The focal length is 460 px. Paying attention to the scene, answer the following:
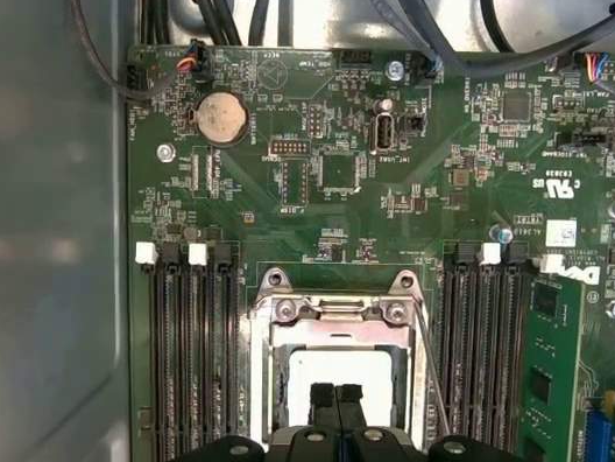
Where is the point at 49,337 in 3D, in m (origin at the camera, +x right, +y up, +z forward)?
(-0.079, -0.033, 0.142)

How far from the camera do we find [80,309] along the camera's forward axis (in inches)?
6.37

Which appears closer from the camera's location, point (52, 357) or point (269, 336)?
point (52, 357)

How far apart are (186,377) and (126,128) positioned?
0.11 meters

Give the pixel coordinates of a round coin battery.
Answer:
(221,117)

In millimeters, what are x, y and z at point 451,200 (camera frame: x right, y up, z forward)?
(60, 13, 193)

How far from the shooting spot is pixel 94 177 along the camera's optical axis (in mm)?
171

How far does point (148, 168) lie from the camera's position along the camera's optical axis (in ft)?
0.63

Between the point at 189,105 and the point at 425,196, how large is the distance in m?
0.11

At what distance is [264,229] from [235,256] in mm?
16

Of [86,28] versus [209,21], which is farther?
[209,21]

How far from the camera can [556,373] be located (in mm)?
175

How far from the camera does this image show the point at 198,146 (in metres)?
0.19

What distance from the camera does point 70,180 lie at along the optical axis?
15.3 cm

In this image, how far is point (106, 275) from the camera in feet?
0.59

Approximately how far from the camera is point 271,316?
193 mm

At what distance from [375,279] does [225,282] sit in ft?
0.21

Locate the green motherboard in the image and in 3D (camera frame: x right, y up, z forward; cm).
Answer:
(325, 218), at (0.8, 0.5, 19.5)

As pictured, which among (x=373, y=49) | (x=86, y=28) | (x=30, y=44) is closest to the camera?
(x=30, y=44)
